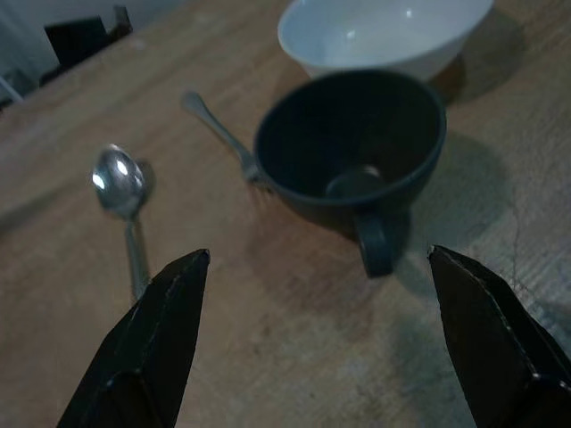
What distance separates the surface at (47, 95) from the fork @ (208, 117)? Tell me briefly. Answer: ~25.9 centimetres
What distance separates the spoon @ (120, 184) from the surface at (71, 71)? Tell me briefly. Answer: ~28.2 centimetres
What distance separates the surface at (251, 392) from the surface at (285, 349)? Tell me briefly. Answer: ~2.6 centimetres
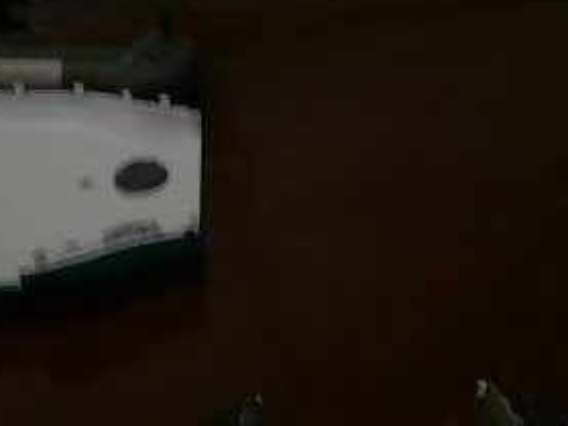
What distance separates the surface at (446, 278) from the surface at (410, 286)? Tell me briefly. Answer: ~1.6 centimetres
What distance separates the surface at (507, 343) from the surface at (157, 420)? Tell me briefly. Answer: ~13.5 centimetres
What distance separates the surface at (90, 151) from the surface at (196, 257)? Tell me briefly. Answer: ~10.5 centimetres
